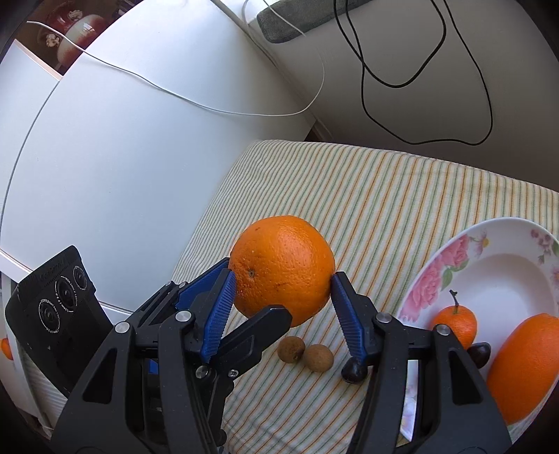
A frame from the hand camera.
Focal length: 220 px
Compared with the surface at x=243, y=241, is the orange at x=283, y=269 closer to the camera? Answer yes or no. yes
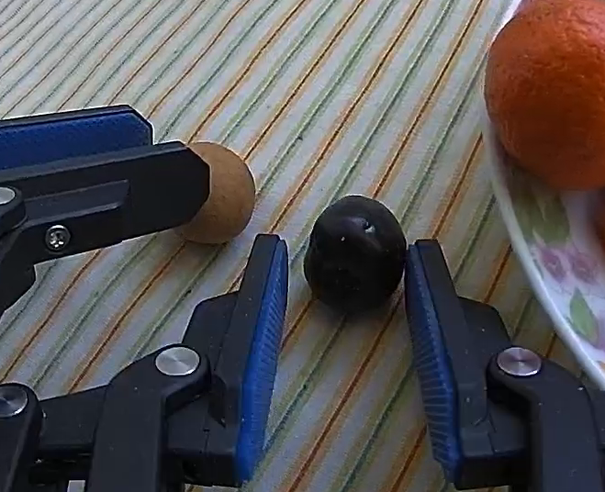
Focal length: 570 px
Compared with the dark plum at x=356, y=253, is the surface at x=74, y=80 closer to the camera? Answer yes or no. no
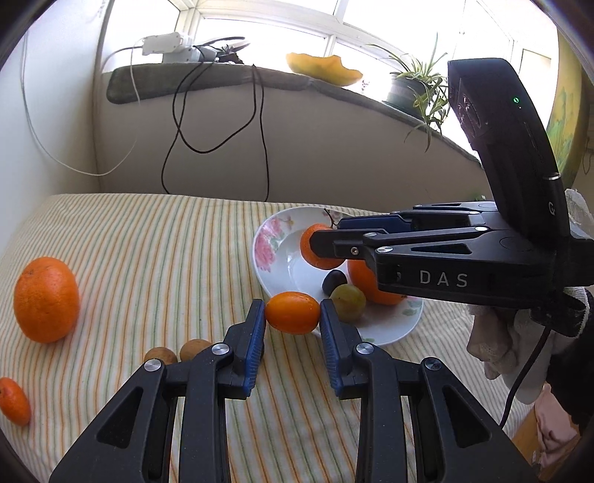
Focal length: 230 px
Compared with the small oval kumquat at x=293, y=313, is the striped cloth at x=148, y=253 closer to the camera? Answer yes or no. no
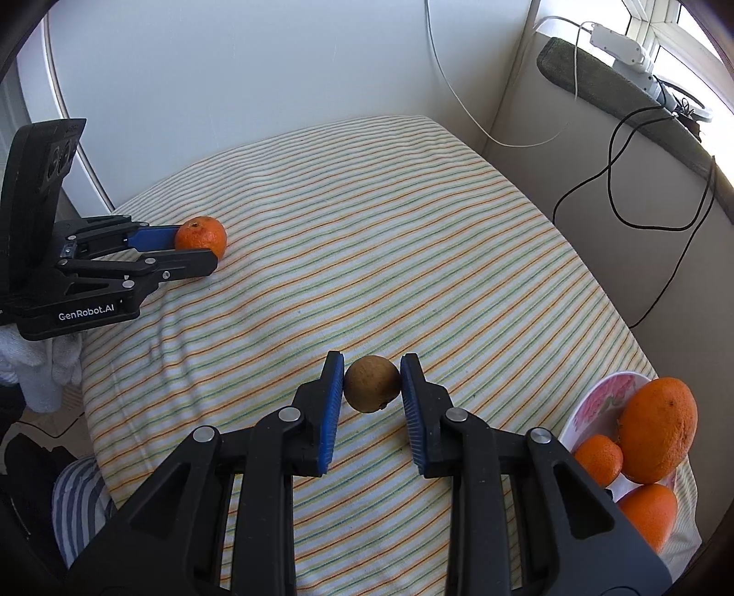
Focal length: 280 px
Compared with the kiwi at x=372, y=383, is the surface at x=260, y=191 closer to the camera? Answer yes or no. no
